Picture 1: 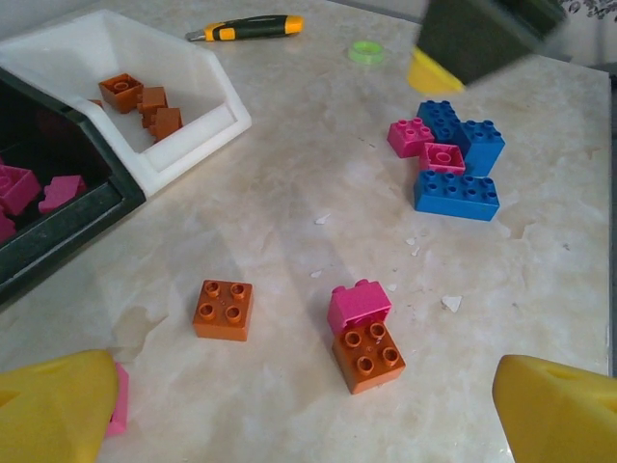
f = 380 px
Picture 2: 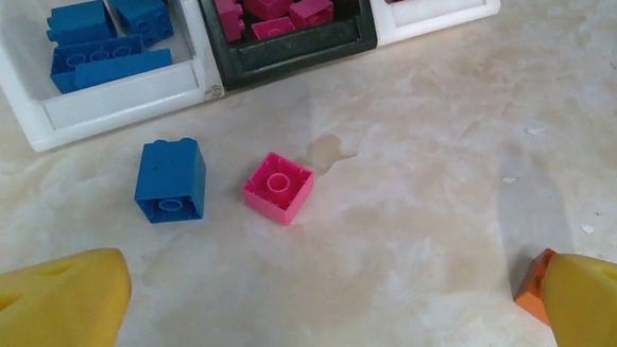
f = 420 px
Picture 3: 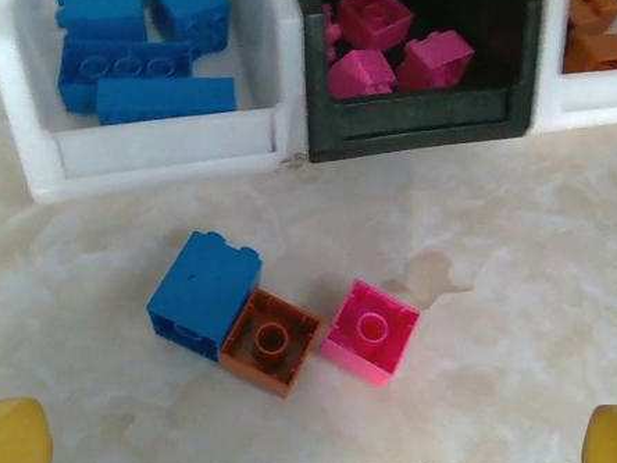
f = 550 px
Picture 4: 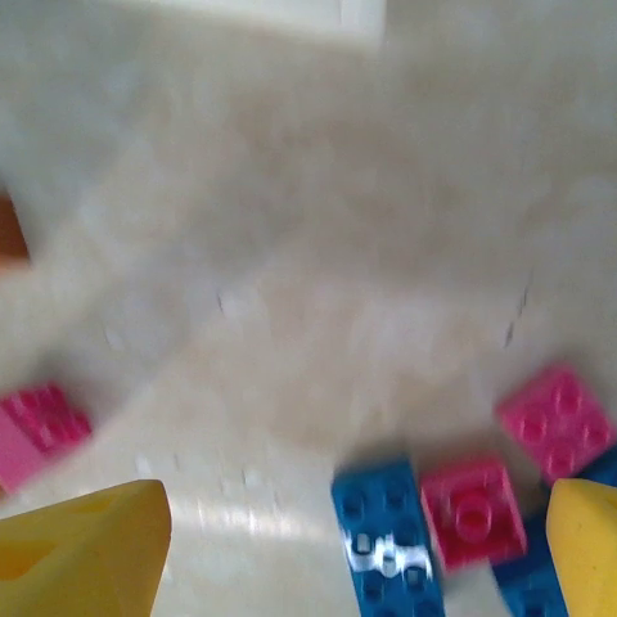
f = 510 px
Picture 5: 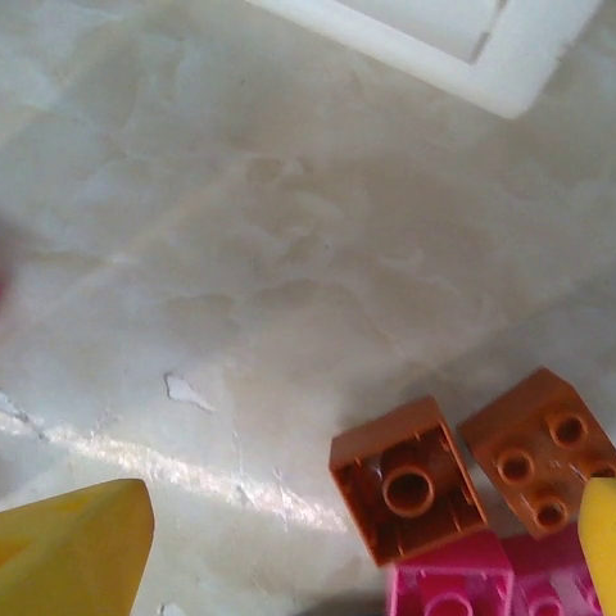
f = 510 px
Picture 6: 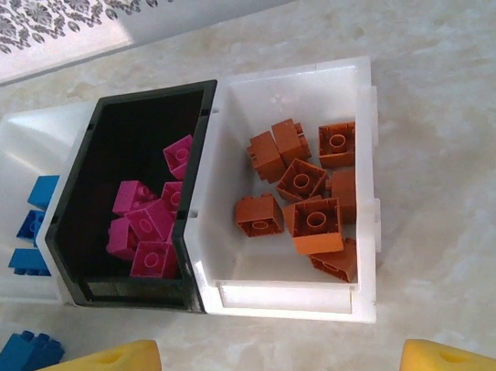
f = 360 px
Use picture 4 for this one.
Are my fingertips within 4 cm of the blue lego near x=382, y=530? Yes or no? No
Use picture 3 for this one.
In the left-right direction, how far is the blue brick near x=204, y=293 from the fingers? Measured sideways from the fingers, the position of the blue brick near x=204, y=293 is 4.3 cm to the left.
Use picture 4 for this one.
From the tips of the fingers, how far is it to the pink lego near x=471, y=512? The pink lego near x=471, y=512 sits 10.7 cm from the gripper's fingertips.
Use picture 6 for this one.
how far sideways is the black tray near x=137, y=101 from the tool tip To be in line with the black tray near x=137, y=101, the fingertips should slide 12.3 cm to the left.
